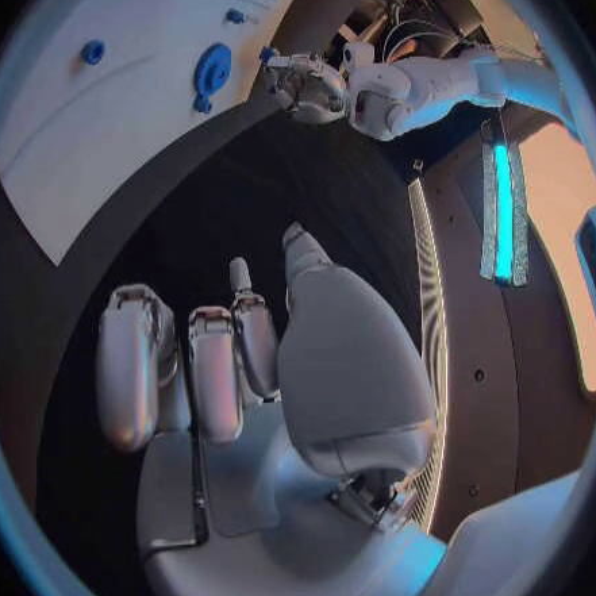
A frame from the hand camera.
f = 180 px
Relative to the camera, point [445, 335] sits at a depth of 1145 mm.
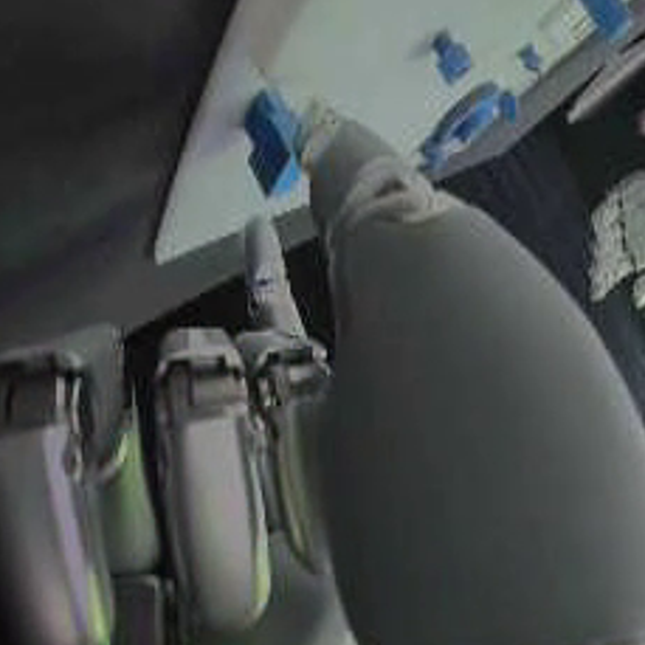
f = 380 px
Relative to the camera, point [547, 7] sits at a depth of 175 mm.
